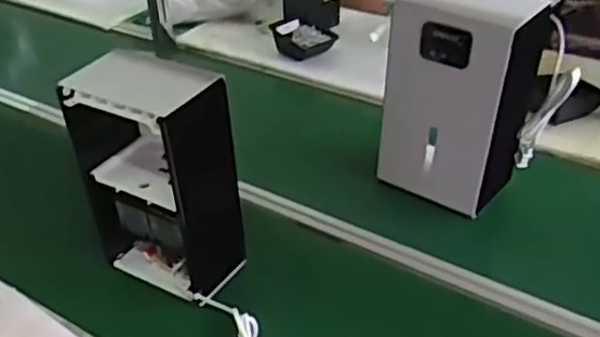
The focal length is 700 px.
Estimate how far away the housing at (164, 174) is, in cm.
108.8
